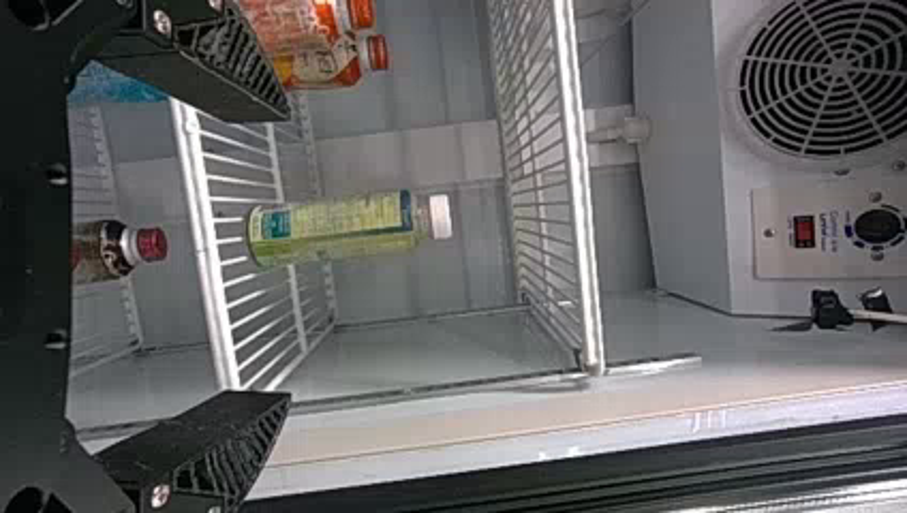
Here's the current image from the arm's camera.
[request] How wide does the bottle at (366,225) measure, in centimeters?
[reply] The bottle at (366,225): about 5.5 centimeters.
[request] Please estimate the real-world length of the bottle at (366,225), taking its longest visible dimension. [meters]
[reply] Roughly 0.173 meters.
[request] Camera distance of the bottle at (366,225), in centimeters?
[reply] 40.1 centimeters, roughly.
